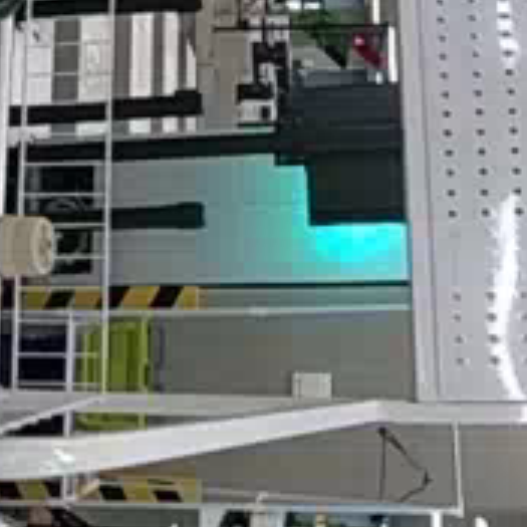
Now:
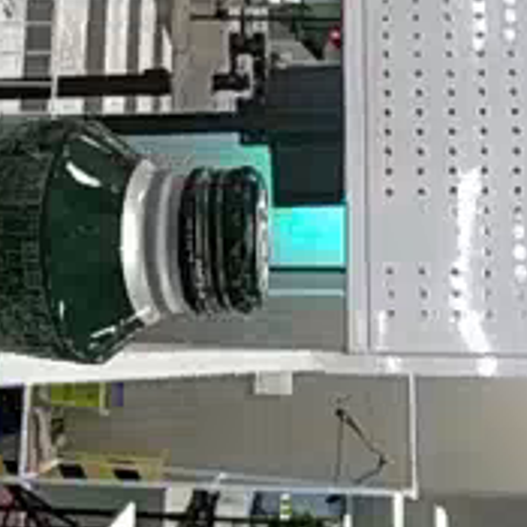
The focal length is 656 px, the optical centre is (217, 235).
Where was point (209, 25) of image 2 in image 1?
[231, 36]
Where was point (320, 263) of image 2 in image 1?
[364, 279]
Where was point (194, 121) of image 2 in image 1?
[227, 139]
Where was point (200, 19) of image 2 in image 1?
[222, 31]
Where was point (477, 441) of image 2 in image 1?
[521, 455]
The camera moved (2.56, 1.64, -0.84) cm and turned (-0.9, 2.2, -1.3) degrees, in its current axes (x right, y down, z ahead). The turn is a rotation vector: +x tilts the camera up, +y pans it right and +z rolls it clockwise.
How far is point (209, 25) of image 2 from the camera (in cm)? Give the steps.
Match in image 1: (231, 36)
Lens distortion: small
With the camera's turn undone = (231, 36) rotated by (0.9, -2.2, 1.3) degrees = (210, 25)
Shift in x = 210 − 209 = 1 px, too small to triangulate
Depth by eye ≈ 702.8 cm
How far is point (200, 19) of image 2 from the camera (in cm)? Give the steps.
Match in image 1: (222, 31)
Lens distortion: small
With the camera's turn undone = (222, 31) rotated by (0.9, -2.2, 1.3) degrees = (202, 19)
Shift in x = 202 − 200 = 2 px, too small to triangulate
Depth by eye ≈ 692.1 cm
